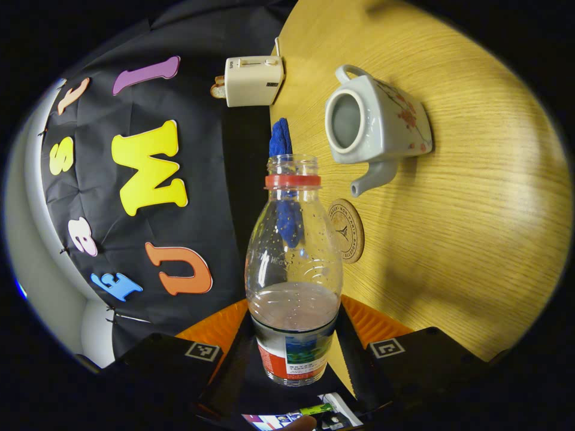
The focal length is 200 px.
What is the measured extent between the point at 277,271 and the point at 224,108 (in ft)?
2.155

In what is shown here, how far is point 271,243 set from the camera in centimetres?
9.3

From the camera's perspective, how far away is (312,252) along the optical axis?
0.301 ft

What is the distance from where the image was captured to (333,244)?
0.325 feet

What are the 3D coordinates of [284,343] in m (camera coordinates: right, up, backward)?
(-0.003, -0.085, -0.087)

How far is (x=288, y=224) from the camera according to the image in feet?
0.302

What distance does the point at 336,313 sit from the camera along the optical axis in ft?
0.324

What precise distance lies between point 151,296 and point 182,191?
0.627m

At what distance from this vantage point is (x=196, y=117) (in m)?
0.510

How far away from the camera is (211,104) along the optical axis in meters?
0.506

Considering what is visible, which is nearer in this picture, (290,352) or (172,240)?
(290,352)

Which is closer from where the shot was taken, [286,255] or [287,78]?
[286,255]

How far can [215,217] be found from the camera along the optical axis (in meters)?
0.629

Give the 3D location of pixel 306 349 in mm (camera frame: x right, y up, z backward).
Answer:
(10, -92, -88)

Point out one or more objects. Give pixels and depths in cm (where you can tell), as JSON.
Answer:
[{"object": "toaster", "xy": [253, 81], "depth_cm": 34.2}, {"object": "white flowered teapot", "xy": [382, 126]}, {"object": "round coaster", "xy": [347, 230]}, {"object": "clear water bottle", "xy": [294, 263]}]

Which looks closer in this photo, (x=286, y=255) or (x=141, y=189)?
(x=286, y=255)

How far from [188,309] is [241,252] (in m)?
0.443

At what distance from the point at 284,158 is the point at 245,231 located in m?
0.594
